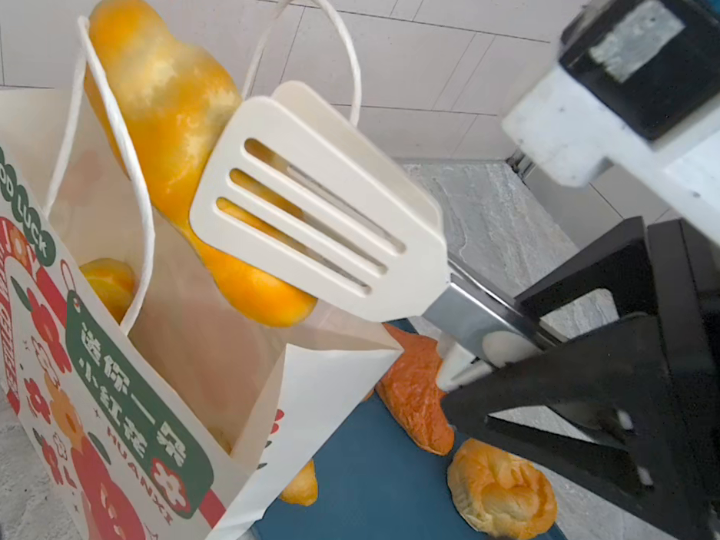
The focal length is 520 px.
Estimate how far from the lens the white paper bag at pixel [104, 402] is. 21 cm
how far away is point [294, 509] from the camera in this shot 43 cm
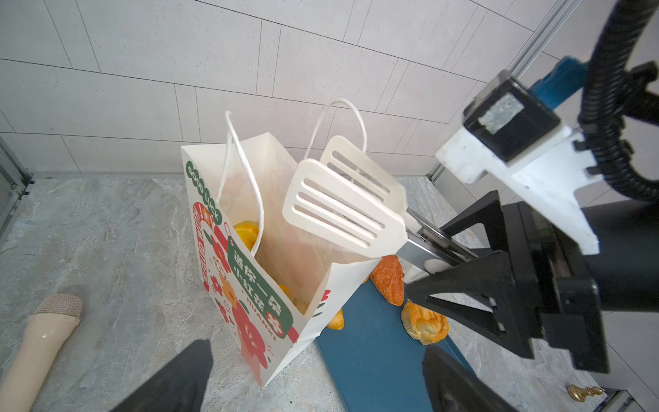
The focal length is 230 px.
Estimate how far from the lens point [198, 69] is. 45 cm
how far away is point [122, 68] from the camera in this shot 41 cm
